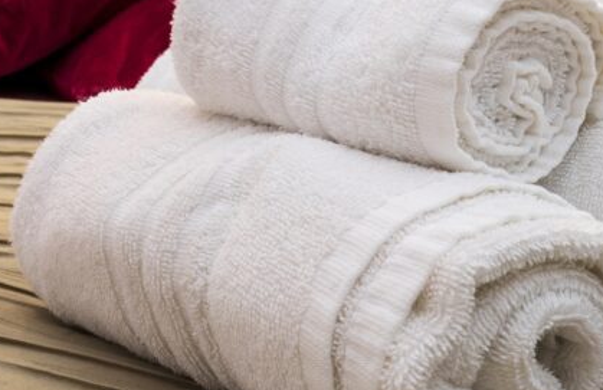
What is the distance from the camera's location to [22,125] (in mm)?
1182

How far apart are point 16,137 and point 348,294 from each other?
75 cm

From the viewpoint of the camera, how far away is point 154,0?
1386 millimetres

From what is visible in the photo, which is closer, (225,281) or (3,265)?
(225,281)

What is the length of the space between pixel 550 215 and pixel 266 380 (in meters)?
0.15

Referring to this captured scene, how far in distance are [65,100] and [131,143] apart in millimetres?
743

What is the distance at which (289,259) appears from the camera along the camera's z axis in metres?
0.52

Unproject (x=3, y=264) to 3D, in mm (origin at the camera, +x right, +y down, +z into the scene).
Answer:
(-217, 50, 833)

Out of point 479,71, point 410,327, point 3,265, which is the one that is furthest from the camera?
point 3,265

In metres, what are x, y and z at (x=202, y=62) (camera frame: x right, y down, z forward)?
(-0.06, -0.08, 0.68)

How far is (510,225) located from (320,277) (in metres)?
0.09

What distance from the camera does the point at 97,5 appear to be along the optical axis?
137 cm

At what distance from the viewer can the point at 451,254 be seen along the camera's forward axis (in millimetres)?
470

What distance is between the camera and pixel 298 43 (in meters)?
0.63

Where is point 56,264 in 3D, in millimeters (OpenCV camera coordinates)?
(-147, 41, 684)

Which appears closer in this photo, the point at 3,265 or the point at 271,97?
the point at 271,97

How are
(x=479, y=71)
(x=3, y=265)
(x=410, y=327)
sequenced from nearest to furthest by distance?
1. (x=410, y=327)
2. (x=479, y=71)
3. (x=3, y=265)

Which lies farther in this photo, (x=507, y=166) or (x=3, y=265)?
(x=3, y=265)

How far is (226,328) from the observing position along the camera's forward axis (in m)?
0.55

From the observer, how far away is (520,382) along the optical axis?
50 cm

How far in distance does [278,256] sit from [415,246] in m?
0.08

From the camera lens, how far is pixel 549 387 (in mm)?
513

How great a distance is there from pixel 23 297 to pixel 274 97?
0.25 meters
